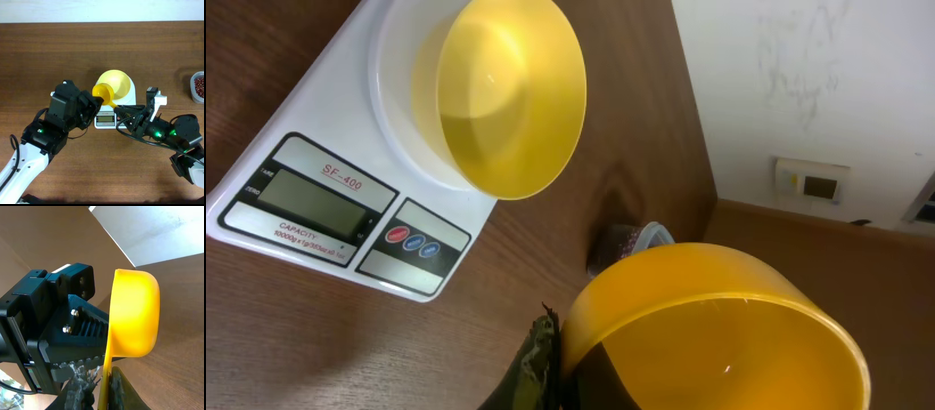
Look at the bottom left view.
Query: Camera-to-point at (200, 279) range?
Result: 514 mm
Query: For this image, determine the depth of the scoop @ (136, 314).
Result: 104 mm
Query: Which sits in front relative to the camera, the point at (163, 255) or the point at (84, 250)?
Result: the point at (163, 255)
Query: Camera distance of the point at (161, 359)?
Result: 393 mm
